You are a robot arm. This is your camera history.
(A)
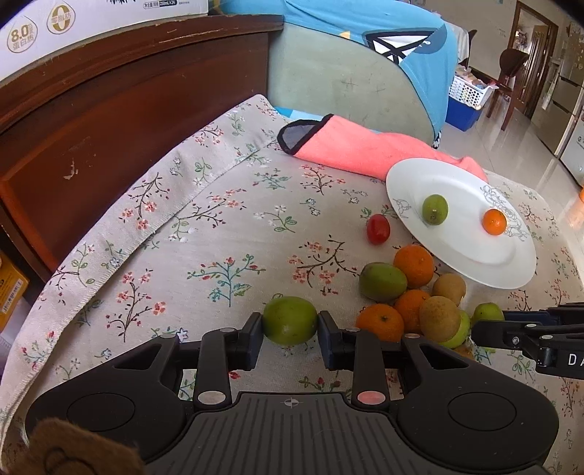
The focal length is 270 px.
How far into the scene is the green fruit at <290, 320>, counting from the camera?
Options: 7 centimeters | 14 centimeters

14 centimeters

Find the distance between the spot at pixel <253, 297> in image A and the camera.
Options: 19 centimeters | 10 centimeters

19 centimeters

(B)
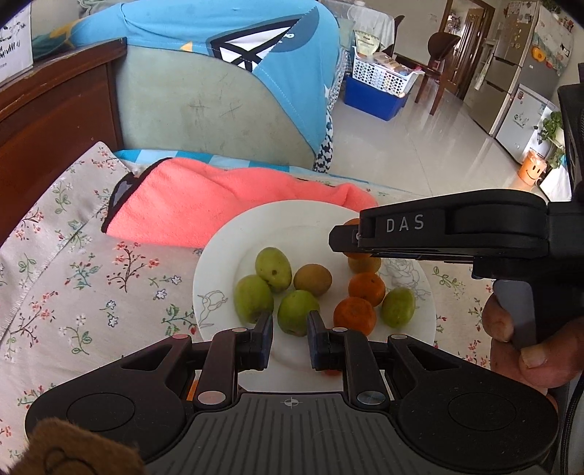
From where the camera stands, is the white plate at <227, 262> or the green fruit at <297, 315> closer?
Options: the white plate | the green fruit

the green fruit

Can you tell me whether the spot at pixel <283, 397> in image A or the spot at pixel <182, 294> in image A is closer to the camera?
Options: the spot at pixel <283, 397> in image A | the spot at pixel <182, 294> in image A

the spot at pixel <283, 397> in image A

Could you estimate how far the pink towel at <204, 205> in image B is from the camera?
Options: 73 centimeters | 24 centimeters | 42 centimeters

24 centimeters

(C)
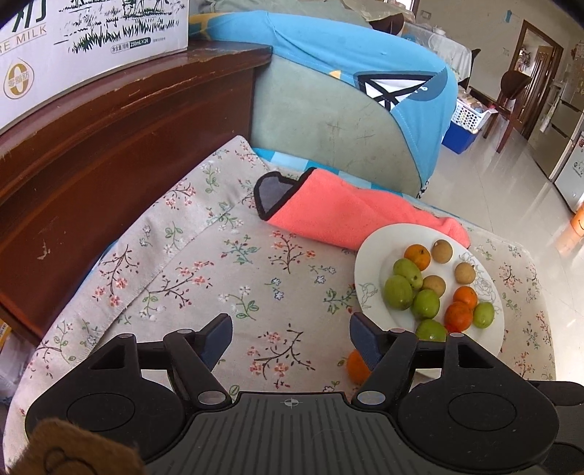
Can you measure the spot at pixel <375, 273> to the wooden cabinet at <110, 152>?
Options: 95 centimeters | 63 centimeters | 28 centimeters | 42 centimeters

28 centimeters

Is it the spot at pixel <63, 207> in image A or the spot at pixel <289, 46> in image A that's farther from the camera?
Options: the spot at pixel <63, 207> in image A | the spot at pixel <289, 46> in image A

the spot at pixel <289, 46> in image A

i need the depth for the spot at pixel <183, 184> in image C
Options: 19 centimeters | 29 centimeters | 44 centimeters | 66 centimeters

29 centimeters

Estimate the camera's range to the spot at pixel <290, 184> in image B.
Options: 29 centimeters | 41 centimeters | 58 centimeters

29 centimeters

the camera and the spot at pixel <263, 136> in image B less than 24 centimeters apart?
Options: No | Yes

No

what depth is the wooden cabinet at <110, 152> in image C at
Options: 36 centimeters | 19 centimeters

19 centimeters

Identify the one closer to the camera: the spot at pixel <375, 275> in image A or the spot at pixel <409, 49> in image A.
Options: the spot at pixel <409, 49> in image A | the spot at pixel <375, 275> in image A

the spot at pixel <375, 275> in image A

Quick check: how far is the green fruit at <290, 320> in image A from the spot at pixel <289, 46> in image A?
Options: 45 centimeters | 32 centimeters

45 centimeters

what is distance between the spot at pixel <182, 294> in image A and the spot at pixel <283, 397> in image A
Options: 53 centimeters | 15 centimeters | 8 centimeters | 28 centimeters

15 centimeters

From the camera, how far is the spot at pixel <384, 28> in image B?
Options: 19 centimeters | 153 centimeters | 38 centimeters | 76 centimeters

153 centimeters

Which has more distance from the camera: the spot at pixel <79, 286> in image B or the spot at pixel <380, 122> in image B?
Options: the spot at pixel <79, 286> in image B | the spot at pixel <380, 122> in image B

the spot at pixel <380, 122> in image B

